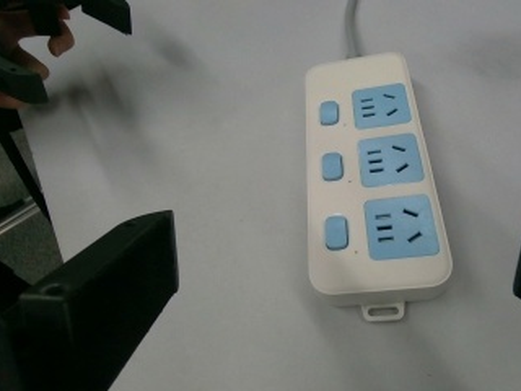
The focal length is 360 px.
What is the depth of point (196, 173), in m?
0.266
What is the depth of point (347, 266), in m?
0.177
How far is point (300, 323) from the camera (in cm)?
19.6
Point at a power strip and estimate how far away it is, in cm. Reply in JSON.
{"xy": [376, 241], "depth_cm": 18.0}
